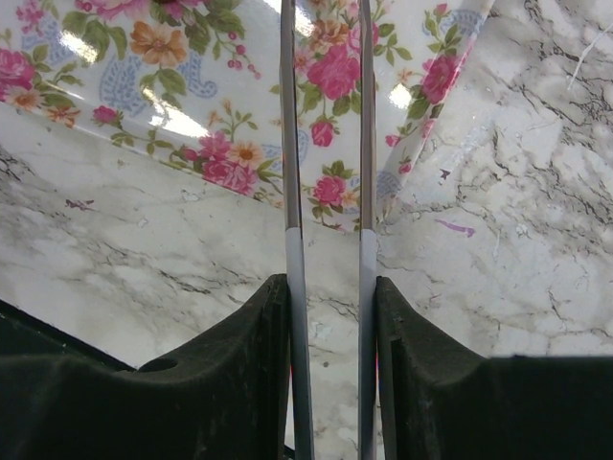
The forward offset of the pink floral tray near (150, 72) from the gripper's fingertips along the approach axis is eleven centimetres.
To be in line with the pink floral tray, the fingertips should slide nine centimetres left.
